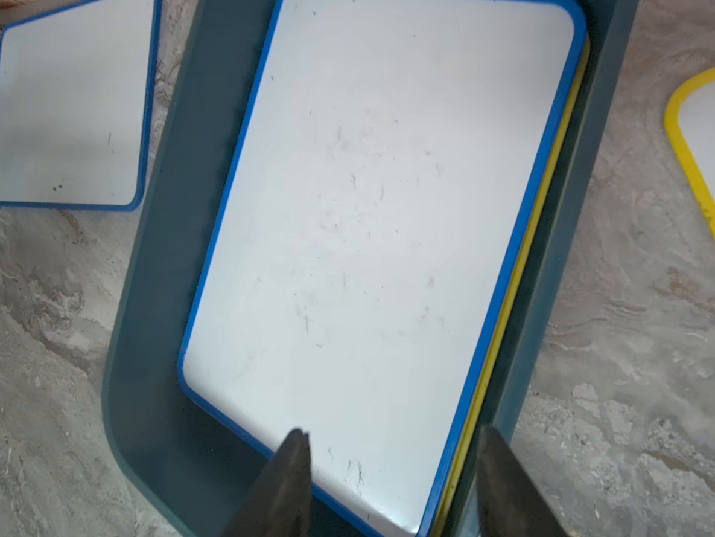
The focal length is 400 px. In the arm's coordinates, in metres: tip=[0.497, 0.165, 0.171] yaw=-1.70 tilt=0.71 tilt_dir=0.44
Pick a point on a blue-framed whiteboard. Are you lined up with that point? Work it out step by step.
Blue-framed whiteboard: pixel (372, 209)
Going straight down, the gripper lands at: (500, 354)
Offset right in the image ~ -0.075 m
Offset up in the image ~ 0.075 m
Image right, in the arm's axes = (cos(yaw), sin(yaw)) = (cos(-1.70), sin(-1.70)) = (-0.129, -0.992)
Image up, in the arm's axes = (-sin(yaw), cos(yaw)) = (0.992, -0.129)
Move = offset right * image right + offset up * image up = -0.075 * (-0.129, -0.992) + 0.075 * (0.992, -0.129) = (0.084, 0.065) m
Target = tip + move = (0.497, 0.165) + (0.084, 0.065) = (0.581, 0.230) m
Length of the move = sqrt(0.084**2 + 0.065**2) = 0.106 m
Lined up (within 0.02 m)? 0.106 >= 0.02, so no
